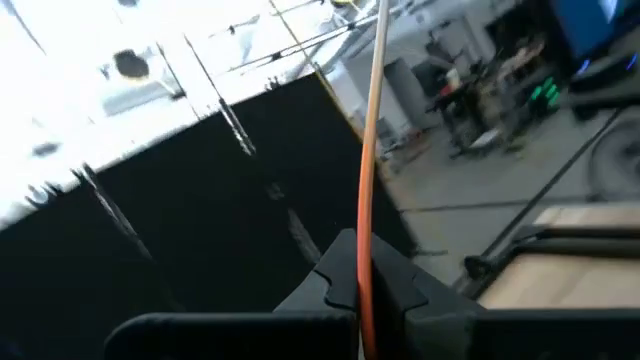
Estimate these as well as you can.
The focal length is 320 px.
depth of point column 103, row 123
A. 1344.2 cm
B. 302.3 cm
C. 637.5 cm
B
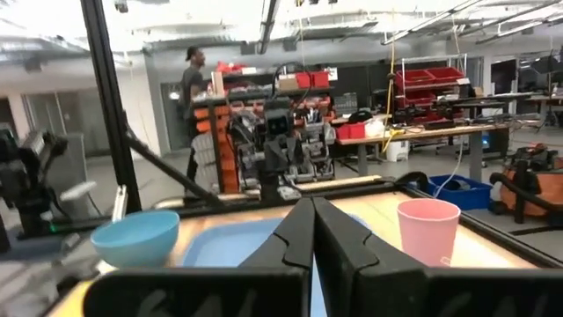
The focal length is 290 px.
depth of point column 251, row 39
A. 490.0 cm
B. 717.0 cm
A
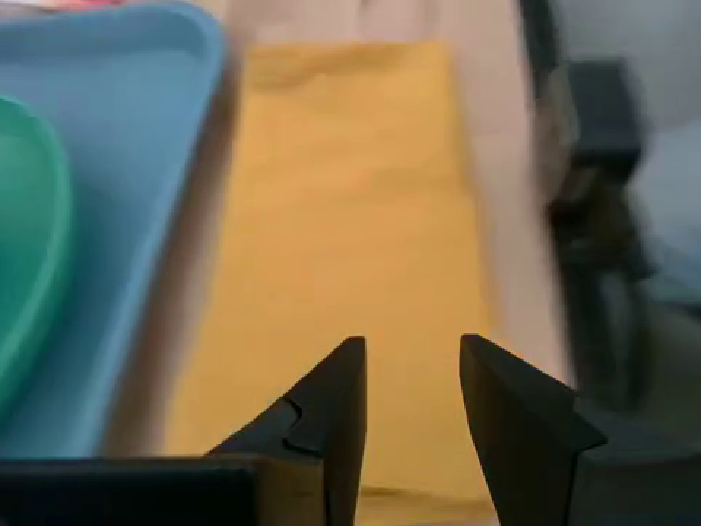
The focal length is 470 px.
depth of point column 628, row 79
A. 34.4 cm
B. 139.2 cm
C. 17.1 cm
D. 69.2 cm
C
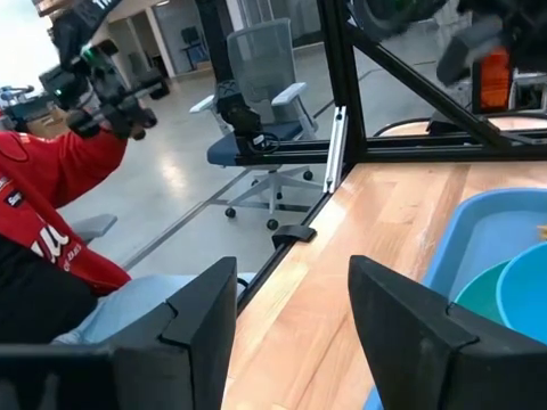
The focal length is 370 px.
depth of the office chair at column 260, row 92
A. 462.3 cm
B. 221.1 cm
B
